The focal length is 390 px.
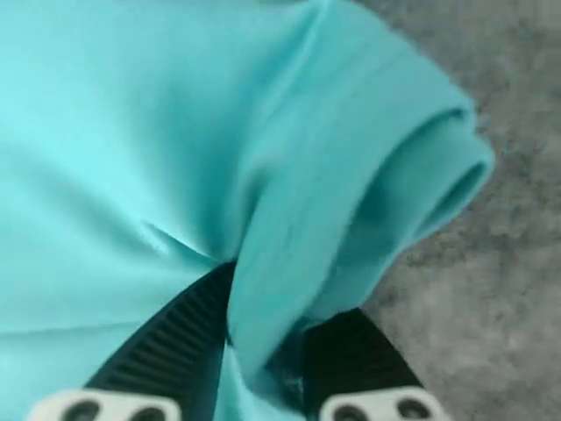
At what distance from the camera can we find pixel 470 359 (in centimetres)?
13.8

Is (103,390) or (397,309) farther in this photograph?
(397,309)

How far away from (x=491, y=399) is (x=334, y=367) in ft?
0.32

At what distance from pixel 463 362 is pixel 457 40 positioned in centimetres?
10.7

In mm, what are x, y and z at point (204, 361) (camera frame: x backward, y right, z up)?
(-89, -19, -34)

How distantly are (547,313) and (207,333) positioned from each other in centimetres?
10.6

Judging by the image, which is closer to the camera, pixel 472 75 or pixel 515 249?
pixel 472 75

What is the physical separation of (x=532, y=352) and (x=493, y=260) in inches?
1.79

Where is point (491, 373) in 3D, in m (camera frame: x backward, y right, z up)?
(-0.142, 0.072, -0.058)

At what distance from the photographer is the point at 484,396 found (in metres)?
0.15

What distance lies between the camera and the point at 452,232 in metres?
0.11

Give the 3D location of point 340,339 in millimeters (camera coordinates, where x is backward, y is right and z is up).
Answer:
(-97, 13, -32)

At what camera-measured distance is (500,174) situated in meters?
0.10

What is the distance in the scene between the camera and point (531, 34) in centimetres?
8.6

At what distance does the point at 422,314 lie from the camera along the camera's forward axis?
0.13 meters

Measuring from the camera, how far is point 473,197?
10.5cm

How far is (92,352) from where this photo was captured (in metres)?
0.14

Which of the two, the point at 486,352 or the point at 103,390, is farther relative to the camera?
the point at 486,352

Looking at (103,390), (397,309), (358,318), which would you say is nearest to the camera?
(103,390)

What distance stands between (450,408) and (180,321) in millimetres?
115

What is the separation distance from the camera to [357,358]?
9.1 centimetres

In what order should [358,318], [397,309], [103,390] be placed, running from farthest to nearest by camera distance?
[397,309] → [358,318] → [103,390]

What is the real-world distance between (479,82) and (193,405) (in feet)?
0.31
